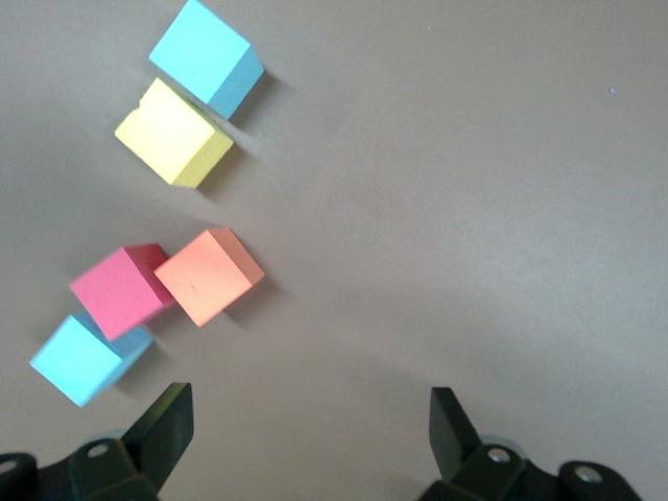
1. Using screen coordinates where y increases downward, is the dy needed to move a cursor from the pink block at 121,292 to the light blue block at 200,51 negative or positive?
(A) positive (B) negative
B
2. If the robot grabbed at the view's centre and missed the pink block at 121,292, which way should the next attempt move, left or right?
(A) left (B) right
A
